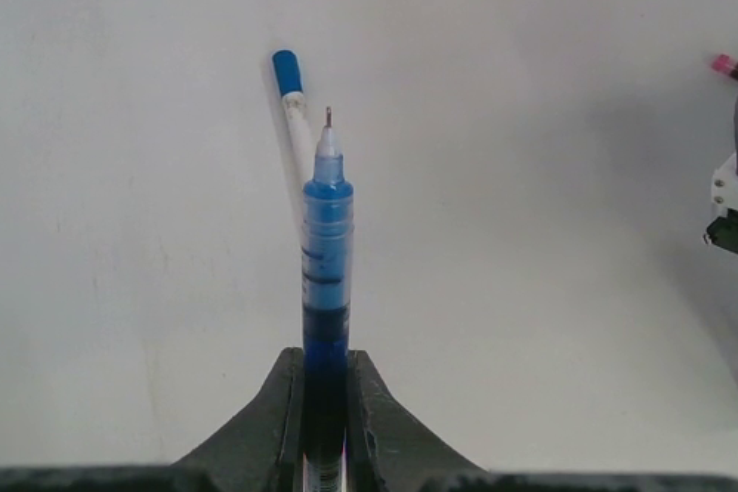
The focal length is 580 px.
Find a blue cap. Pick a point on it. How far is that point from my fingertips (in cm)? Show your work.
Where the fingertips would meet: pixel (322, 364), depth ≈ 14.9 cm
Blue cap: pixel (286, 61), depth ≈ 37.5 cm
Forward = object depth - fingertip depth = 37.5 - 14.9 = 22.6 cm
Right of the fingertips ≈ -2.7 cm
Down from the fingertips ≈ -16.9 cm
Total distance = sqrt(forward^2 + right^2 + down^2) = sqrt(22.6^2 + (-2.7)^2 + (-16.9)^2) = 28.3 cm
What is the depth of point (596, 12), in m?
0.378
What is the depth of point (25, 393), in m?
0.363
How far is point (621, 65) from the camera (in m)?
0.371
